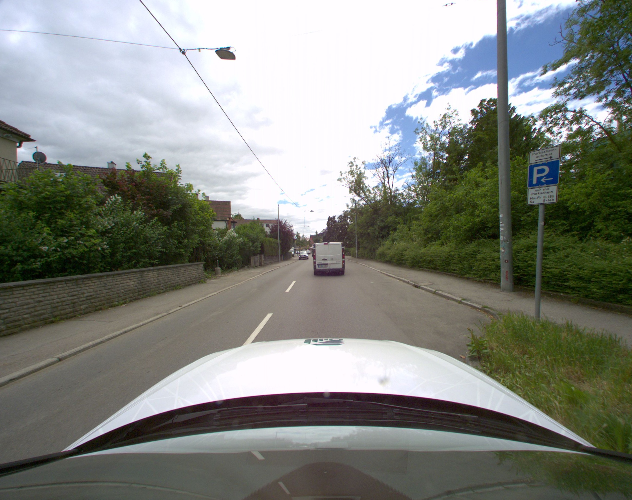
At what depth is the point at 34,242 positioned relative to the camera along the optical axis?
5792 millimetres

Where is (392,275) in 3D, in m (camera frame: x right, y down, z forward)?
(4.04, 1.47, 13.19)

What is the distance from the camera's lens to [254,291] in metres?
9.59

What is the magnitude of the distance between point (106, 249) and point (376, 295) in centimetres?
899

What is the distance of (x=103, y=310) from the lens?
250 inches

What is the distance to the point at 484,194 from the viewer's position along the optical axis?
1134 cm

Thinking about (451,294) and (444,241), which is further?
(444,241)

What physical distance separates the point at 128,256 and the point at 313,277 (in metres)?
8.29

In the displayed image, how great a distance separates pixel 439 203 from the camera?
12962 millimetres

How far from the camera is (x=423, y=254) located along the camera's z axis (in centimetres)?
1387

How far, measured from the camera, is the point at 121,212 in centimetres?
877

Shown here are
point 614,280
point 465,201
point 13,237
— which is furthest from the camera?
point 465,201

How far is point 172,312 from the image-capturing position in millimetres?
6638

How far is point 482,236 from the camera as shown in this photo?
31.2ft

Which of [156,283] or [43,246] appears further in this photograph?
[156,283]

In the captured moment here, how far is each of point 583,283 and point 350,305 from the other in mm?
5447

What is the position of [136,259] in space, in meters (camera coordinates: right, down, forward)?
(-6.88, 0.40, 8.82)

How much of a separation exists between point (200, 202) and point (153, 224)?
4130 millimetres

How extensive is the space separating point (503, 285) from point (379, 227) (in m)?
18.8

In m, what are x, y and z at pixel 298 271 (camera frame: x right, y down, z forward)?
(-1.65, 1.66, 17.40)

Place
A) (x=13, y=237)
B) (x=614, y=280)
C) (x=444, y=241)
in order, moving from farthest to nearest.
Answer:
(x=444, y=241) → (x=13, y=237) → (x=614, y=280)

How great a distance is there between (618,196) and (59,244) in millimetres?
16464

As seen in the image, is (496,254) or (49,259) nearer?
(49,259)
